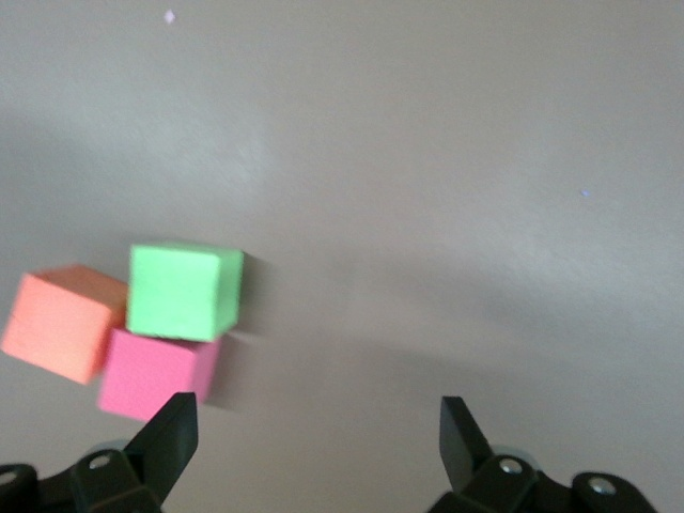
Operator: Looking at this photo, is the spot at pixel (102, 235) or the green cube @ (183, 291) farther from where the picture was taken?
Robot: the spot at pixel (102, 235)
Operator: How much distance separates the camera from the spot at pixel (53, 358)?
Robot: about 11.4 in
Operator: How much distance separates the camera from the spot at pixel (423, 37)?
Robot: about 12.9 in
Operator: the depth at the spot at pixel (466, 227)?
Robot: about 13.5 in
Operator: How far away from the viewer does the spot at pixel (156, 32) sit?
Robot: about 12.7 in
Operator: What's the distance from my viewpoint to the spot at pixel (113, 298)?
Robot: about 12.0 in
Operator: Let me know the depth of the spot at pixel (154, 207).
Robot: about 13.3 in
